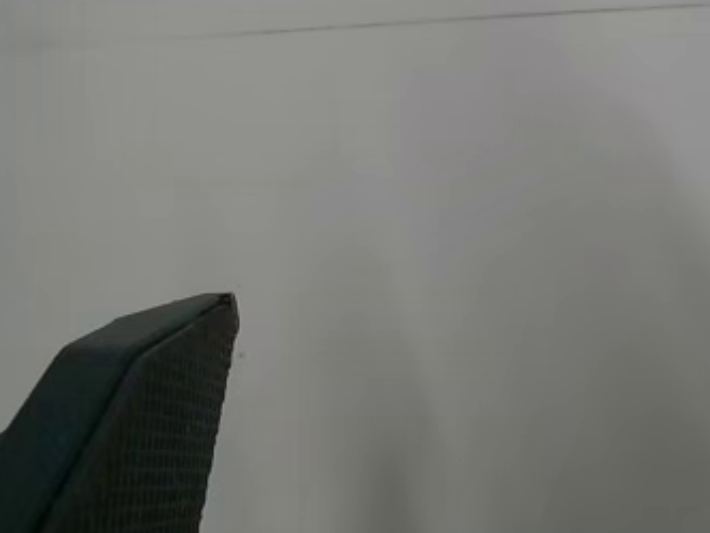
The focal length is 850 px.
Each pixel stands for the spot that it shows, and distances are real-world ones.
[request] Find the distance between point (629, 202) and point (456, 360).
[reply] 66 millimetres or so.
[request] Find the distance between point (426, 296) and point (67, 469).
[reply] 146 millimetres or so.
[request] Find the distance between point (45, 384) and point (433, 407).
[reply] 121 millimetres or so.
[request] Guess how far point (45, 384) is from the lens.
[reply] I'd say 75 millimetres.
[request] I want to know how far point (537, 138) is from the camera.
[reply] Its depth is about 235 millimetres.
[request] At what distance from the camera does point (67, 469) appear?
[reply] Depth: 65 millimetres.
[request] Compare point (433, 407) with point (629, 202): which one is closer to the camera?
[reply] Point (433, 407) sits closer.
